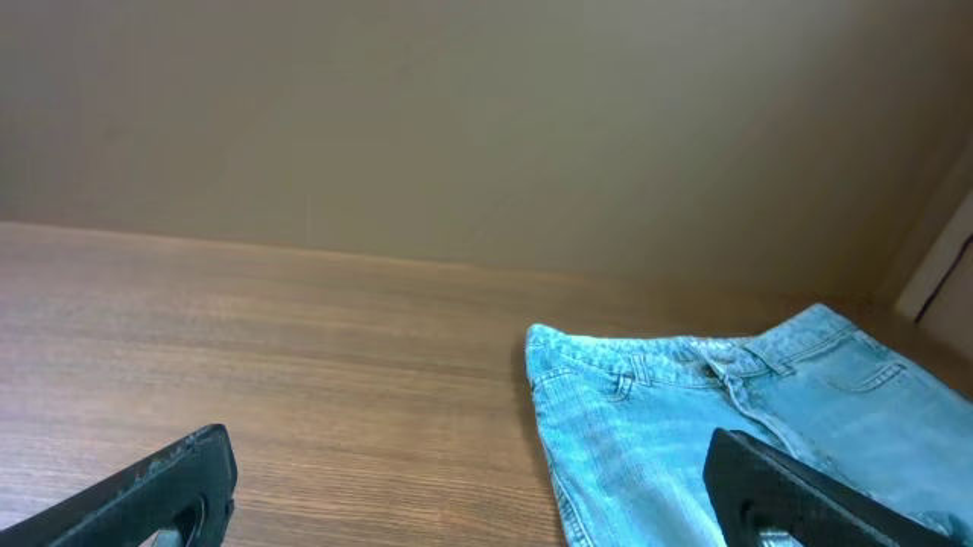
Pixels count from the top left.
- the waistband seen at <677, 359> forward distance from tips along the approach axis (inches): 12.7
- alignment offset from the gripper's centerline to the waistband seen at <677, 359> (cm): 18.5 right and 20.1 down
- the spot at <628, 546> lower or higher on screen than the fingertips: lower
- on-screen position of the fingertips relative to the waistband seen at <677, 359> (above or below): below
